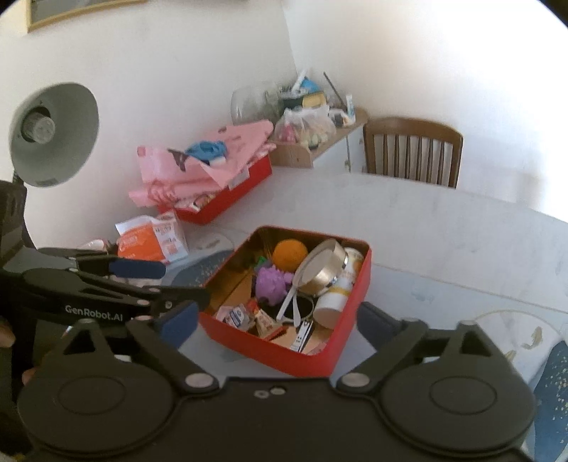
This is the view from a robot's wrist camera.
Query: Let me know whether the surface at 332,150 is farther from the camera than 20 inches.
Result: Yes
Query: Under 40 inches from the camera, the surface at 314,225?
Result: Yes
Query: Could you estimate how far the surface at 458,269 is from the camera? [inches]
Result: Roughly 13.1 inches
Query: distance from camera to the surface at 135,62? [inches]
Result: Roughly 21.0 inches
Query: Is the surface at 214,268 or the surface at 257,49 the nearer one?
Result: The surface at 214,268
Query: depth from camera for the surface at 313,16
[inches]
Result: Roughly 34.8 inches
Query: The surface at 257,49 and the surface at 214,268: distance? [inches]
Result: Roughly 37.3 inches
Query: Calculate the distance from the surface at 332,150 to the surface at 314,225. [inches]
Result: Roughly 17.4 inches
